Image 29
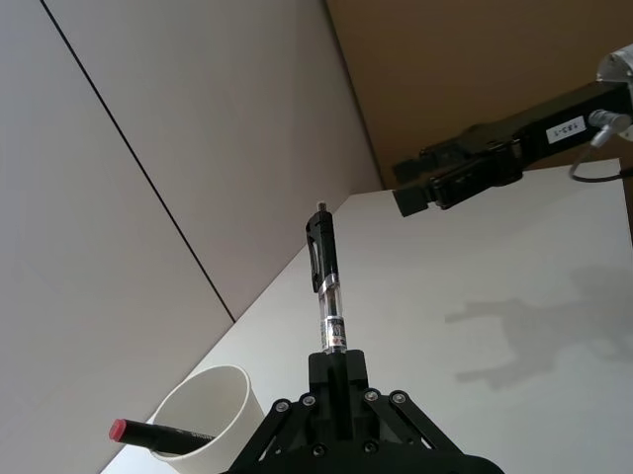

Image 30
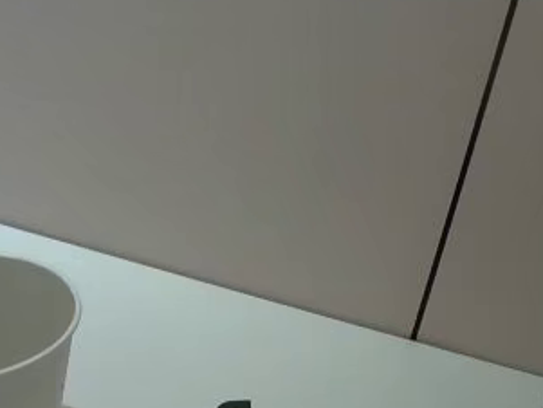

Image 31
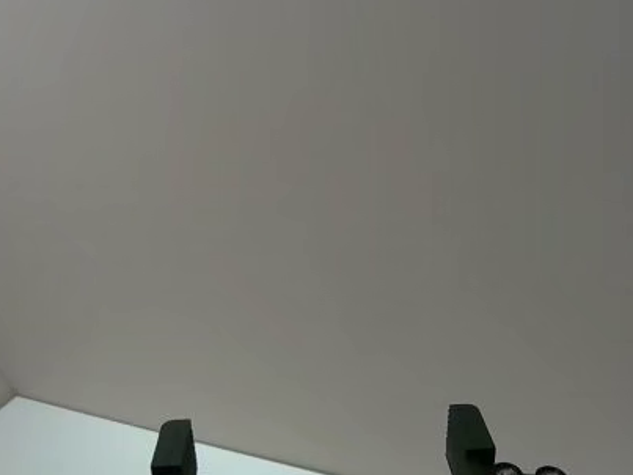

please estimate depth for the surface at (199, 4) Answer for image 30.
454 mm.
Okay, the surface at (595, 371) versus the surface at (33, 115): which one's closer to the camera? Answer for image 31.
The surface at (595, 371) is in front.
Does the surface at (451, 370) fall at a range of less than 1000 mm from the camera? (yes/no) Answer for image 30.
yes
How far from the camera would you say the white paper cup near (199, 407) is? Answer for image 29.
It's 339 mm away.
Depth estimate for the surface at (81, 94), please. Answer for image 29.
It's roughly 442 mm from the lens.
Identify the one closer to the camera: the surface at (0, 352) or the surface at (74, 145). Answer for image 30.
The surface at (0, 352) is the nearer one.
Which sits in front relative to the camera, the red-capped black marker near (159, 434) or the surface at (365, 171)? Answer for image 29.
The red-capped black marker near (159, 434) is the nearer one.
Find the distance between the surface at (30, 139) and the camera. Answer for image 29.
The surface at (30, 139) sits about 402 mm away.
